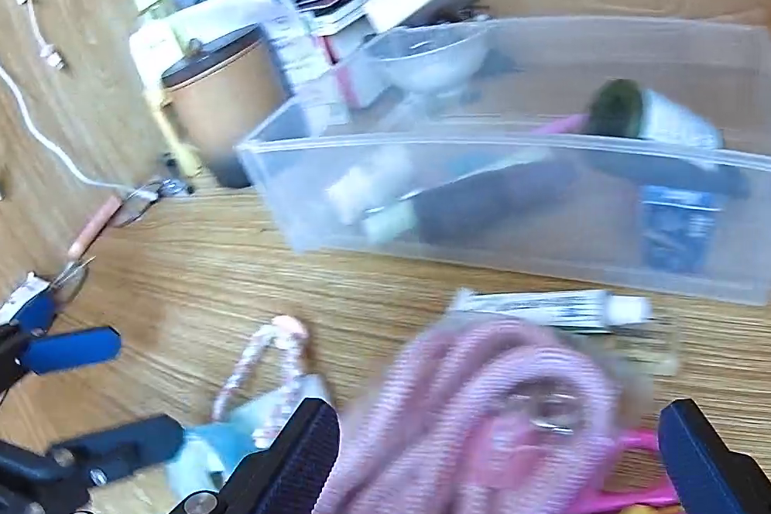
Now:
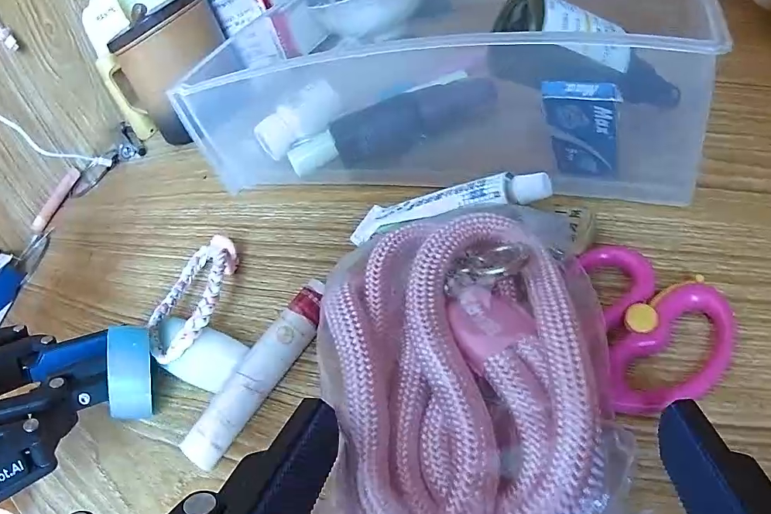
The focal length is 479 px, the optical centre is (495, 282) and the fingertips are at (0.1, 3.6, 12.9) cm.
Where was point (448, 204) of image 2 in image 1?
[544, 316]
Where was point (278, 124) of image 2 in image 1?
[350, 189]
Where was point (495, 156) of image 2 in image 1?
[579, 241]
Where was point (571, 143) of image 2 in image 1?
[663, 243]
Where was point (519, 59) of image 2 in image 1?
[618, 161]
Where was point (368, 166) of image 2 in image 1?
[448, 244]
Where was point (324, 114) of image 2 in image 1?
[400, 185]
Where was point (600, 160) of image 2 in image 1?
[687, 260]
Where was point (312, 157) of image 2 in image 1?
[386, 227]
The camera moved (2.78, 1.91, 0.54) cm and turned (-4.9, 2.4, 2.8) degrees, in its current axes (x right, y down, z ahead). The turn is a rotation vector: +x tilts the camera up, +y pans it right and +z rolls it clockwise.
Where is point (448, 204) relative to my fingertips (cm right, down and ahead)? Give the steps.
Same point in image 1: (544, 316)
Lens distortion: small
With the camera's turn undone = (544, 316) rotated by (4.9, -2.4, -2.8) degrees = (524, 273)
Shift in x = 524 - 448 = 76 px
Pixels from centre = 524 - 495 = 29 px
Depth = (focal length * move right - pixels from centre * move ahead) / shift = (479 * 2.78 - 29 * 0.54) / 76 = (1331.62 - 15.66) / 76 = 1315.96 / 76 = 17.3 cm
Right of the camera = (x - centre x) * depth / focal length = (448 - 495) * 17.3 / 479 = -1.7 cm
Down from the camera = (y - centre y) * depth / focal length = (204 - 282) * 17.3 / 479 = -2.8 cm
Offset = (right, down, depth) - fingertips = (-1.7, -2.8, 17.3) - (0.1, 3.6, 12.9) = (-1.8, -6.4, 4.4) cm
Between the fingers? no
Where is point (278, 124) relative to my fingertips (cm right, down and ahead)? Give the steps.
Same point in image 1: (350, 189)
Lens distortion: too large to triangulate
Depth: about 19.9 cm
Right of the camera: about -10.2 cm
Down from the camera: about -7.4 cm
Offset = (right, down, depth) - fingertips = (-10.2, -7.4, 19.9) - (0.1, 3.6, 12.9) = (-10.3, -11.0, 7.0) cm
Between the fingers? no
